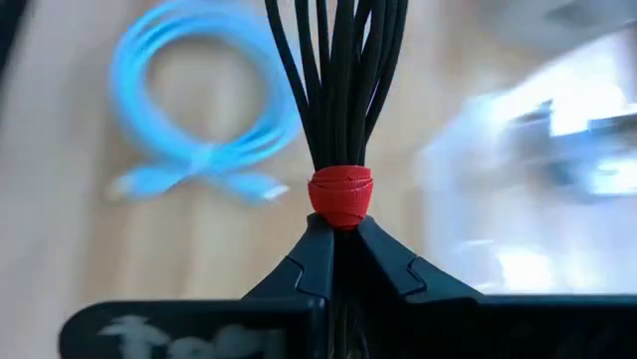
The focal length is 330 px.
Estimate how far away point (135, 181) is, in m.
0.226
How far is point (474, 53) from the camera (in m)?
0.374
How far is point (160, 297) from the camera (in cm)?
22.6
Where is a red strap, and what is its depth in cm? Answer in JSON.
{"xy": [341, 183], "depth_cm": 9.6}
